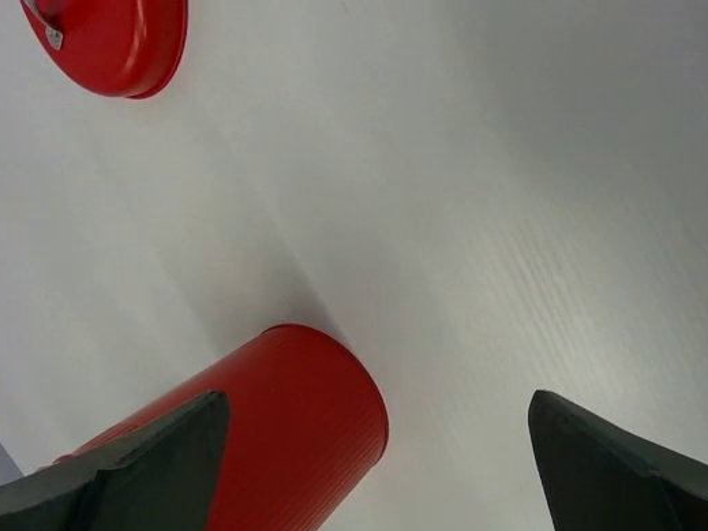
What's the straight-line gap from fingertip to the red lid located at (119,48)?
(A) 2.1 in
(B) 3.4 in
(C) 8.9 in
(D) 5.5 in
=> (C)
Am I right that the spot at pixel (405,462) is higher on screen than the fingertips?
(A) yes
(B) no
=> (B)
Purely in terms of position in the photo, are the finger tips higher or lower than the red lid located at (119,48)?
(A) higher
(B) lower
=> (B)
